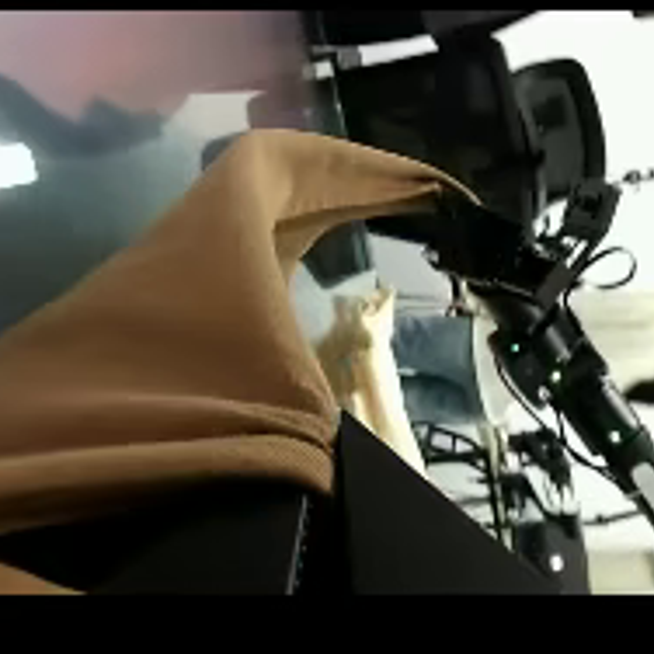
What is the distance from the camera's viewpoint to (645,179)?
3341 millimetres

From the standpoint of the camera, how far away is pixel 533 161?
1608 mm

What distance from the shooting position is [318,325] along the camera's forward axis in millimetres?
893

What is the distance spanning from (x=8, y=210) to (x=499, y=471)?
9.369ft

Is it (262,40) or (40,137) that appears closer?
(40,137)

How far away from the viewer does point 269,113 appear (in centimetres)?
80.6

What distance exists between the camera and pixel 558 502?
282.1cm

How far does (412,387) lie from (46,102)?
2.26 metres

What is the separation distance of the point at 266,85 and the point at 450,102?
86.8 centimetres

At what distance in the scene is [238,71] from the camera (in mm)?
722

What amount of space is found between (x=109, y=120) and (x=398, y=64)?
123.5 cm

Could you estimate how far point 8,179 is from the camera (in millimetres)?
355

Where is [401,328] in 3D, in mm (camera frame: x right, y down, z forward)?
(235, 5, 2628)

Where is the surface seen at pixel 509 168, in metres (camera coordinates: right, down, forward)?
(0.356, -0.309, 1.626)

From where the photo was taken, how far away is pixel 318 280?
36.21 inches

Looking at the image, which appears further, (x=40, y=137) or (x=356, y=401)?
(x=356, y=401)

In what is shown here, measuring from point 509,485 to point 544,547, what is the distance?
1.544ft

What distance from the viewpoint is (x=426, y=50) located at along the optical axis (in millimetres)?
1592

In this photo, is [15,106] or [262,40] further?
[262,40]

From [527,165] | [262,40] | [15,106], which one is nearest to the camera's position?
[15,106]

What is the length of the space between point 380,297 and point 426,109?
2.091 feet

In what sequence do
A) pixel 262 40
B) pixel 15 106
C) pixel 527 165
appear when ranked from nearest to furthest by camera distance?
pixel 15 106 → pixel 262 40 → pixel 527 165

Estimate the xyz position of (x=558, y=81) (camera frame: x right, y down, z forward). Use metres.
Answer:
(0.442, -0.469, 1.590)
